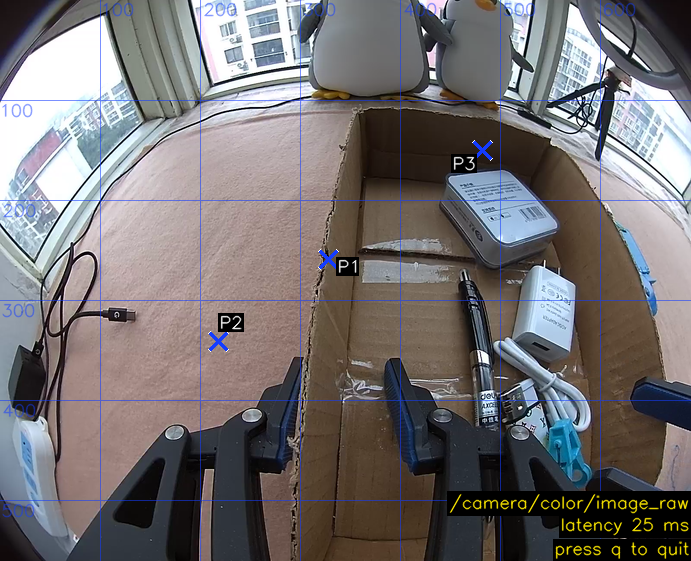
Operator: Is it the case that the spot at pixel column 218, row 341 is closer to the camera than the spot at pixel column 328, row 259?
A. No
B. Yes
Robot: A
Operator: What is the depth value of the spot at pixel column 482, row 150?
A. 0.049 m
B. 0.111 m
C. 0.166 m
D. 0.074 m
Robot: C
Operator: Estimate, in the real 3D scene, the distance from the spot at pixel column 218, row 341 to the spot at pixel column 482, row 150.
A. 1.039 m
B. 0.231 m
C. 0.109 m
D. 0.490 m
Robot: B
